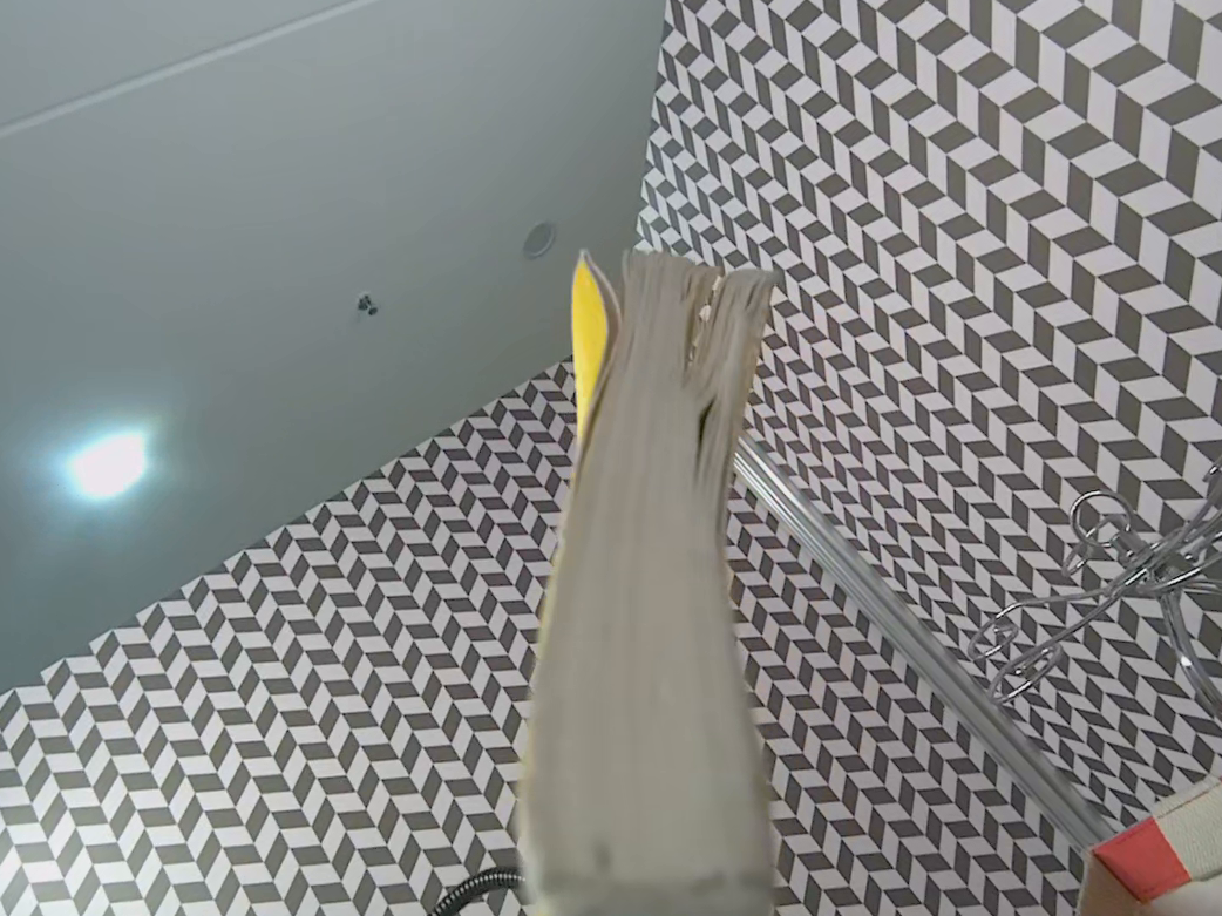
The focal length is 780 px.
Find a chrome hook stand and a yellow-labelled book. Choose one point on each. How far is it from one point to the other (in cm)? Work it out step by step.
Chrome hook stand: pixel (1165, 568), depth ≈ 63.1 cm
Yellow-labelled book: pixel (680, 900), depth ≈ 5.7 cm
Difference across the image ≈ 45.9 cm
Depth difference = 63.1 − 5.7 = 57.4 cm
Straight-line distance = √(difference across the image² + depth difference²) = √(45.9² + 57.4²) = 73.5 cm
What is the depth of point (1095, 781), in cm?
81.4
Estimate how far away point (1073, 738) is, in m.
0.811
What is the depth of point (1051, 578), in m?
0.732
